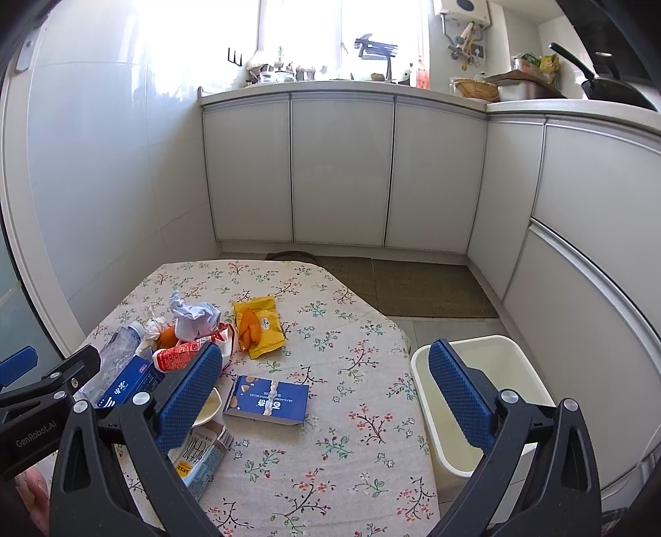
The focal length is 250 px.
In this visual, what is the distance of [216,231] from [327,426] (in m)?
1.104

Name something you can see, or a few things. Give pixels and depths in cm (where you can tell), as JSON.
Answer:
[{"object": "dark blue biscuit packet", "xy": [268, 400], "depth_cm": 27.8}, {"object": "white bin", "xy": [426, 396]}, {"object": "yellow wrapper", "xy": [260, 326], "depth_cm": 40.7}]

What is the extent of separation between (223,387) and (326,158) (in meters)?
0.884

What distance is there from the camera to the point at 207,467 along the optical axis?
0.187 meters

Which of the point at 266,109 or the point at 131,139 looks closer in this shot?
the point at 131,139

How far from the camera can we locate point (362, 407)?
0.289 meters

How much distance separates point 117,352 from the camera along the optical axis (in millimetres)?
329

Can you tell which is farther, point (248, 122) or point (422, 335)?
point (248, 122)

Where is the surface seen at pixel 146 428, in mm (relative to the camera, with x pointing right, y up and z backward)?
(-48, -41, -46)

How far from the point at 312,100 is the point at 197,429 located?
40.66 inches

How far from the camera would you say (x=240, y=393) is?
0.284 metres

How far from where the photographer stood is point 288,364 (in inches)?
13.83

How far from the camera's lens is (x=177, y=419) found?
2.40 inches

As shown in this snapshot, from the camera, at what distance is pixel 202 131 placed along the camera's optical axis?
0.898m

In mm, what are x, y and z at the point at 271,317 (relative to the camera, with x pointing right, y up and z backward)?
(-92, -75, -427)

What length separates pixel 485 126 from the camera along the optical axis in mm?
760

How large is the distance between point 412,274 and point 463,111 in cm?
74.0

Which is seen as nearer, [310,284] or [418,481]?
[418,481]
